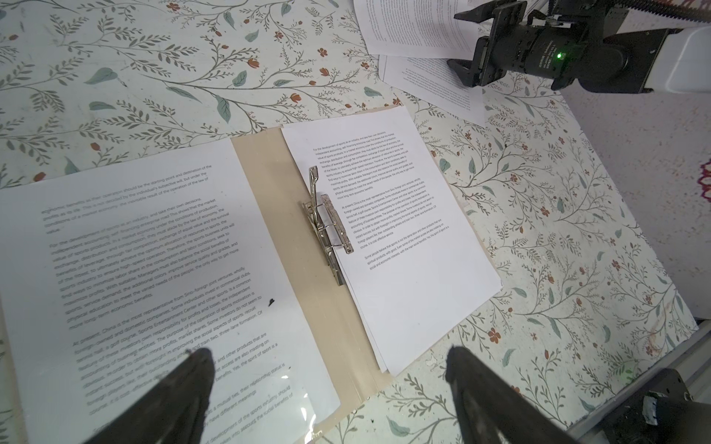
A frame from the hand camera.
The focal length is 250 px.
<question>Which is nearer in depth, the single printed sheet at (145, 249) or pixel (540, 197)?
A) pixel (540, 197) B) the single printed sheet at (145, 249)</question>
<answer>B</answer>
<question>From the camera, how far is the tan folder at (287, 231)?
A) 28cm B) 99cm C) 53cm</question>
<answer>A</answer>
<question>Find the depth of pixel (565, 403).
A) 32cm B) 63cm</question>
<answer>A</answer>
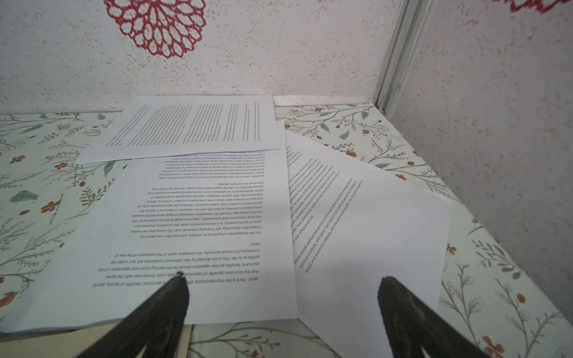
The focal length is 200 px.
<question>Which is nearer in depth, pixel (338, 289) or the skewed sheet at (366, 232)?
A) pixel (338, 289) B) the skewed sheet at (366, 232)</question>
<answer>A</answer>
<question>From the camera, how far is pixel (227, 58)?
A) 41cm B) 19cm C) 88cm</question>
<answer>A</answer>
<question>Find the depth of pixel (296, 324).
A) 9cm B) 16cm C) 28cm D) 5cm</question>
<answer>B</answer>
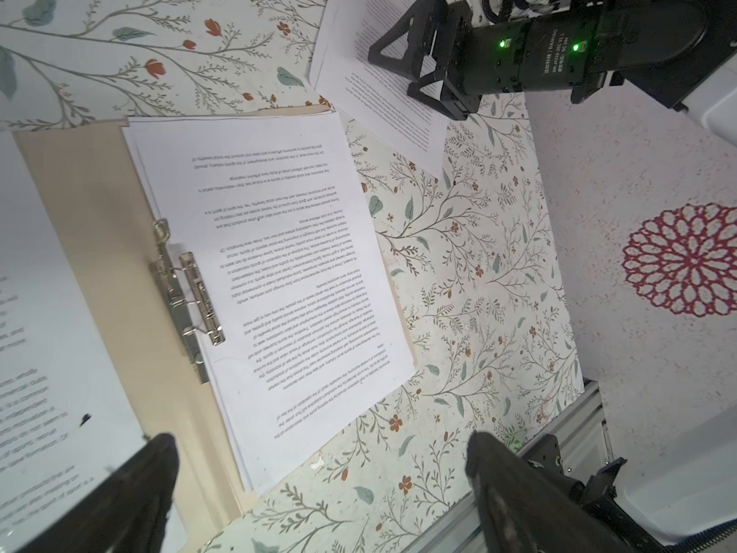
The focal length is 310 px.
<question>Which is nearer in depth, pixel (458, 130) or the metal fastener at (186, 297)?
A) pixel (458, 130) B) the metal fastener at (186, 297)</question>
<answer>B</answer>
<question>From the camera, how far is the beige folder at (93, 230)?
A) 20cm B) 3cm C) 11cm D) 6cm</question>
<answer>A</answer>
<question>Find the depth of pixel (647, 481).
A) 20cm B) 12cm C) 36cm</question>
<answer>C</answer>
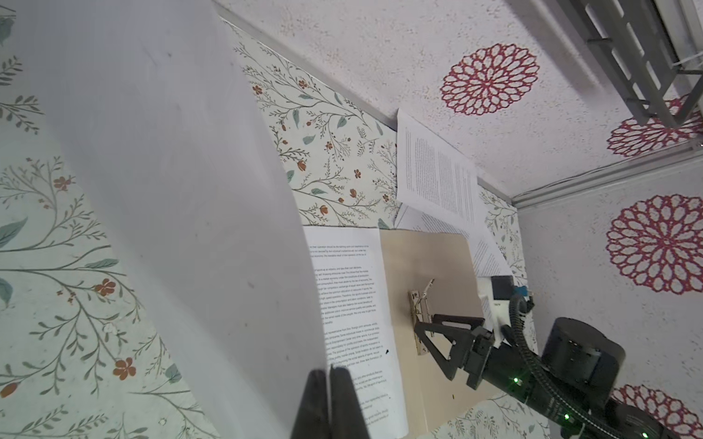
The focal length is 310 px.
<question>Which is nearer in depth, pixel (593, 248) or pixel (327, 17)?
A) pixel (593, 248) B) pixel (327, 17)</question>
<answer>B</answer>
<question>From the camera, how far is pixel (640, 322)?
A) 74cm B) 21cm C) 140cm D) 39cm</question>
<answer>A</answer>
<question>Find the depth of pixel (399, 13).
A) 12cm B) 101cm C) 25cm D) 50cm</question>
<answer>D</answer>
